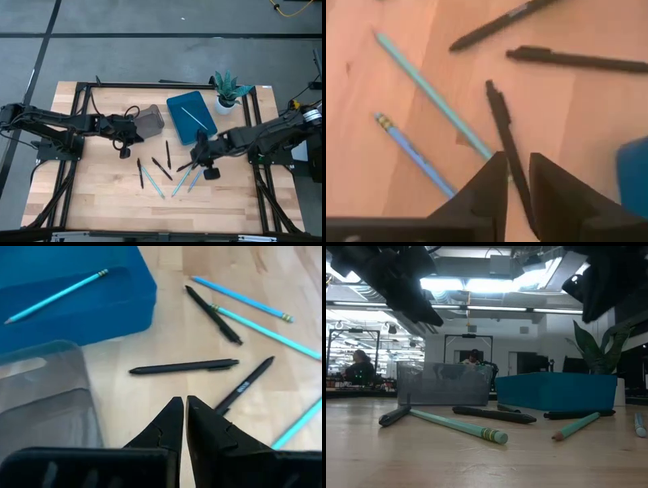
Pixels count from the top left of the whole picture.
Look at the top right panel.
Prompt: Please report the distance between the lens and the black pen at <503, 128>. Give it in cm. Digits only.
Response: 22.8

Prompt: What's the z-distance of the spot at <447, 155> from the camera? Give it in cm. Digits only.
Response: 22.9

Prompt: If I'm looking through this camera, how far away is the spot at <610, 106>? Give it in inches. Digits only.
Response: 9.5

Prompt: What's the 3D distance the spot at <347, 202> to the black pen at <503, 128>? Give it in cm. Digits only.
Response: 14.6

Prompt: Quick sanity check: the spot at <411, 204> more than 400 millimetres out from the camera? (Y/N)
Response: N

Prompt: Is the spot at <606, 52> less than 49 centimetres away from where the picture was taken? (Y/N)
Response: Y

